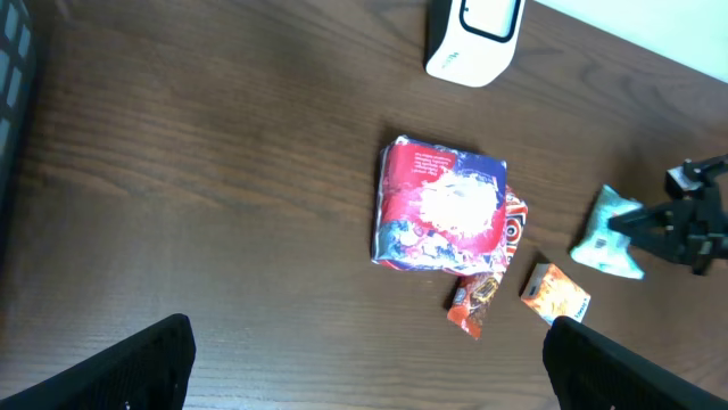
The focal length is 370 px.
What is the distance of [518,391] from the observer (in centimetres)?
42.1

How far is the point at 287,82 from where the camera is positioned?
371 mm

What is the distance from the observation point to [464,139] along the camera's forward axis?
443mm

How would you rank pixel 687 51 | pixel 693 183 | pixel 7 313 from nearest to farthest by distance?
pixel 7 313 → pixel 693 183 → pixel 687 51

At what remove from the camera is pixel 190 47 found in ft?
1.122

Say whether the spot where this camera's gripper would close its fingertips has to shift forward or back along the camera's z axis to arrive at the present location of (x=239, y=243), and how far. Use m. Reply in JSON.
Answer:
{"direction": "forward", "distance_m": 0.238}

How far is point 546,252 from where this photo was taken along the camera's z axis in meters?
0.465

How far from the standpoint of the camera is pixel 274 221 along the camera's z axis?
13.67 inches

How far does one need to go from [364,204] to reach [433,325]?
0.487ft

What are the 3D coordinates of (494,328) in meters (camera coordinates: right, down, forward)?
(0.145, 0.140, 0.420)

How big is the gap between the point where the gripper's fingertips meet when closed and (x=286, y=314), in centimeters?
26.3

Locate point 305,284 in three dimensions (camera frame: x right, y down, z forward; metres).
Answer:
(-0.059, 0.074, 0.349)

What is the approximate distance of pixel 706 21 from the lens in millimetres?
548

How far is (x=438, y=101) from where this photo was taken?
436mm

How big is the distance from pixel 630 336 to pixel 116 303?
60.7 centimetres

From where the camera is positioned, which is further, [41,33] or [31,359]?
[41,33]

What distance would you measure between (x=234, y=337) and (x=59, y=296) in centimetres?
13.5

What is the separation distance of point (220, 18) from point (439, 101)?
24.9 centimetres

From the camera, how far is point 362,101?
0.400 meters

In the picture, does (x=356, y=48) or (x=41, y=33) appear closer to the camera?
(x=41, y=33)

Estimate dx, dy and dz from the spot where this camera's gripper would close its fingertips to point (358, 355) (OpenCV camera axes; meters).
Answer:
(-0.007, 0.112, 0.263)

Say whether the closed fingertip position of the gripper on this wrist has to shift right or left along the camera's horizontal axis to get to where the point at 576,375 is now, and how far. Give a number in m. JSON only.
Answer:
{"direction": "right", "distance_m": 0.048}

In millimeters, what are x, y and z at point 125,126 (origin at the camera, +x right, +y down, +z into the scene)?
(-206, -67, 313)

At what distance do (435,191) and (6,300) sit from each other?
0.346 metres

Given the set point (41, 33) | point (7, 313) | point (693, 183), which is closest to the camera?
point (7, 313)

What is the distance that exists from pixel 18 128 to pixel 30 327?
0.153 meters

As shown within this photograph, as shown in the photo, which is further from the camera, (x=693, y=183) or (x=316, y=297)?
(x=693, y=183)
